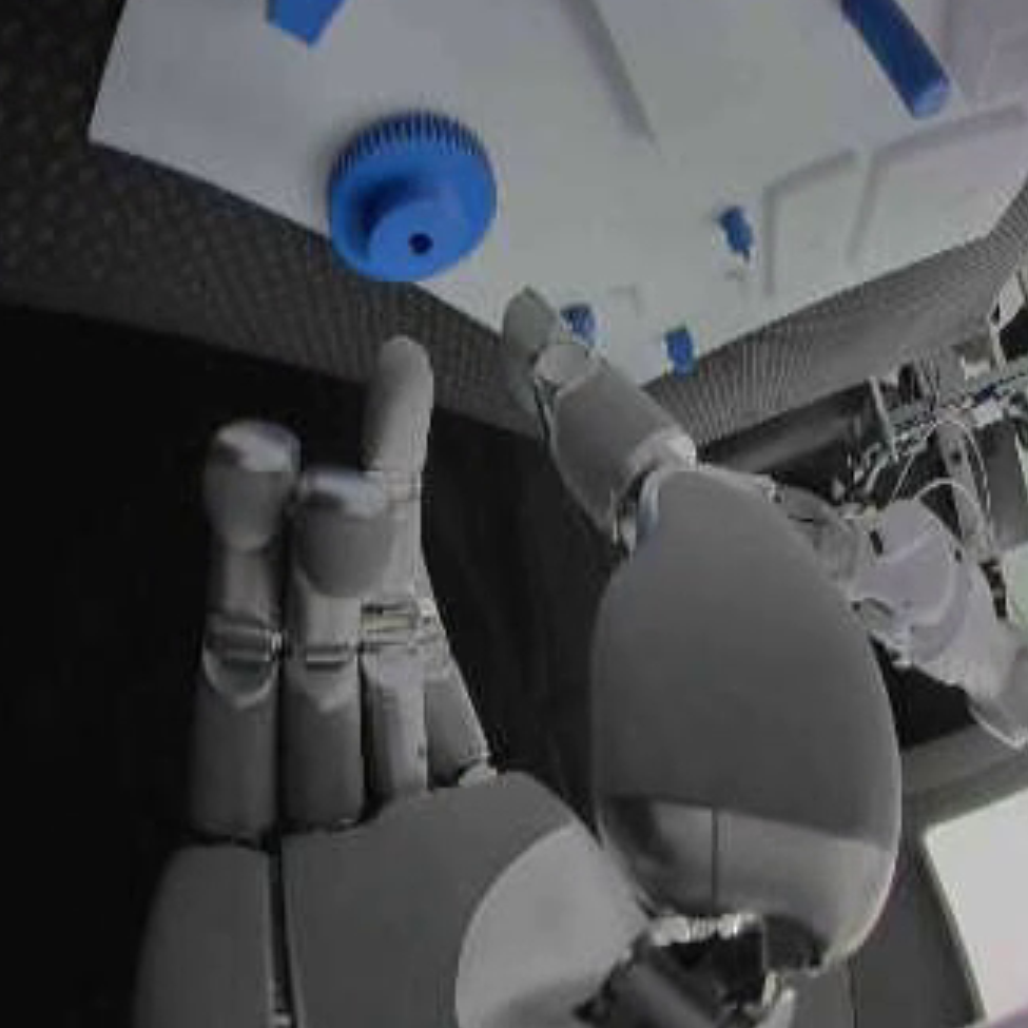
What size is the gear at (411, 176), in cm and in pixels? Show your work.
True span: about 5.0 cm
Edge pixels: (411, 115), (411, 279)
Span in pixels = 279 - 115 = 164 px
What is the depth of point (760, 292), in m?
0.26
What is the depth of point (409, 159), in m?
0.11
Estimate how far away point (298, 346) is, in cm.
21.6
